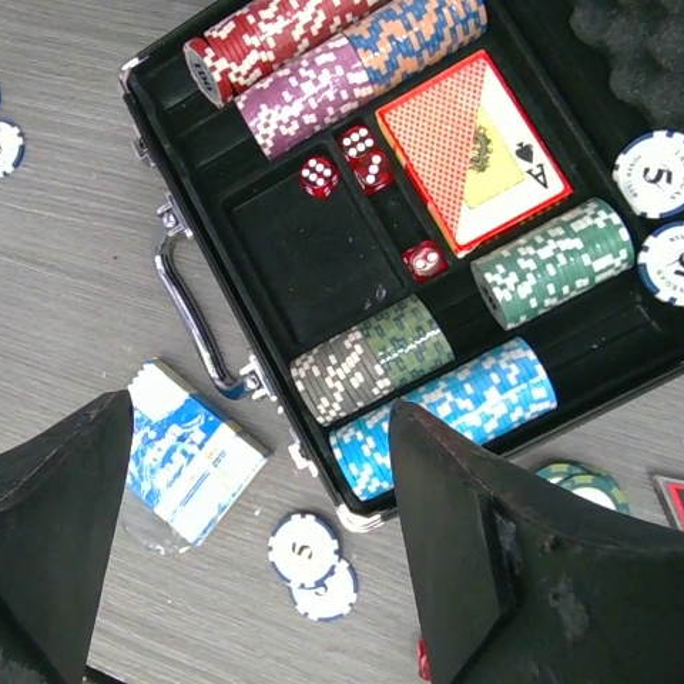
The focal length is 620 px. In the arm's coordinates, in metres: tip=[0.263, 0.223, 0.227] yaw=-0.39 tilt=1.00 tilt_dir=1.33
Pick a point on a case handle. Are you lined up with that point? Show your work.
Case handle: pixel (232, 385)
Where the gripper would land if lowered vertically: (337, 409)
Offset right in the image ≈ -0.064 m
Offset up in the image ≈ 0.015 m
Image right, in the arm's axes = (cos(yaw), sin(yaw)) = (cos(-0.39), sin(-0.39)) = (0.925, -0.380)
Image up, in the arm's axes = (-sin(yaw), cos(yaw)) = (0.380, 0.925)
Move = offset right · image right + offset up · image up = -0.064 · (0.925, -0.380) + 0.015 · (0.380, 0.925) = (-0.054, 0.038) m
Goal = tip + move = (0.263, 0.223) + (-0.054, 0.038) = (0.209, 0.261) m
Distance to move = √((-0.054)² + 0.038²) = 0.066 m
Lined up (within 0.02 m)? 0.066 ≥ 0.02, so no
